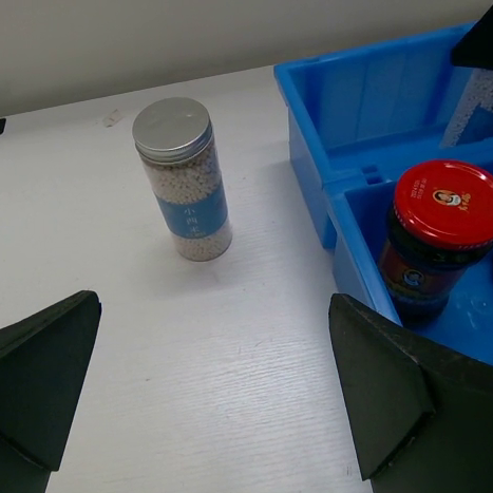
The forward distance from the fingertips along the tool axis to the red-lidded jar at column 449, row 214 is 9.1 centimeters.
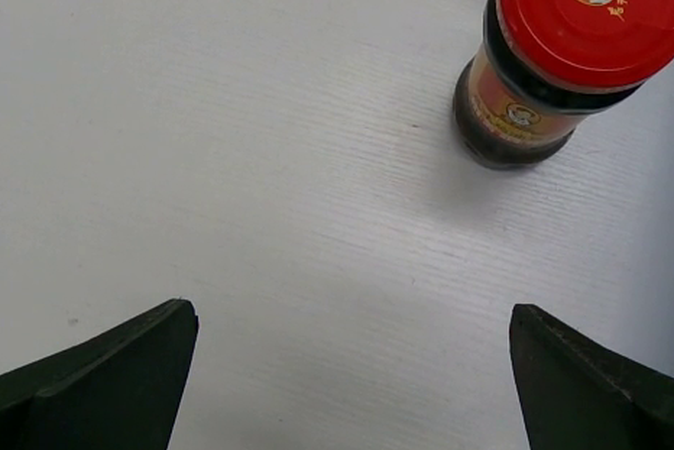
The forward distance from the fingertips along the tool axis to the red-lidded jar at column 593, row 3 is 9.7 centimeters.
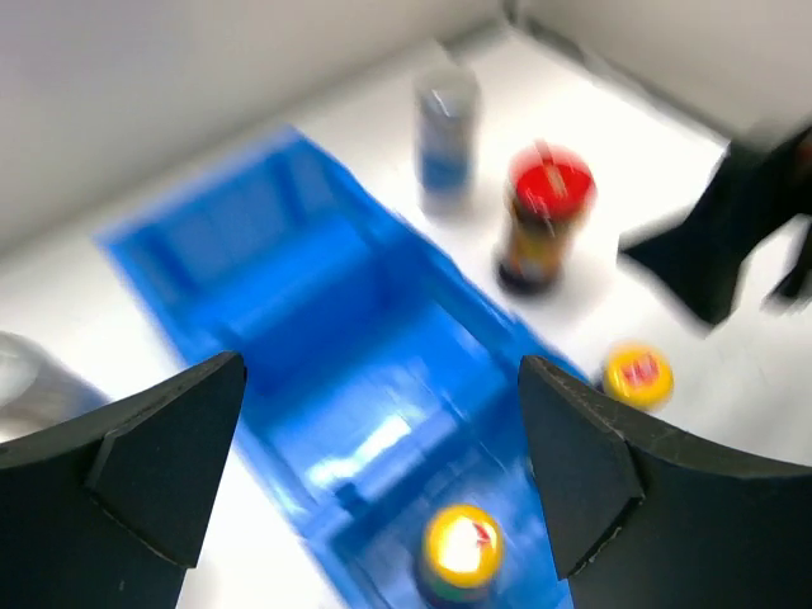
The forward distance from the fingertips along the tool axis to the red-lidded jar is 24.0 centimeters.
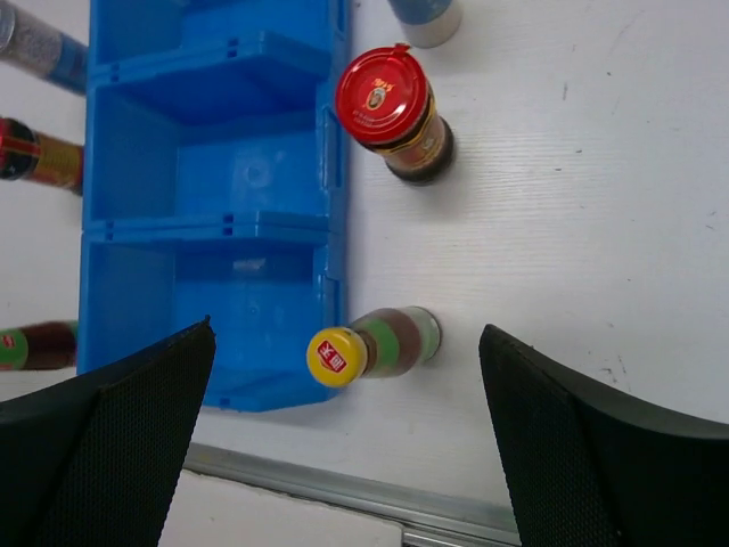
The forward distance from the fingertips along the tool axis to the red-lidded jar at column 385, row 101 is 20.1 centimeters.
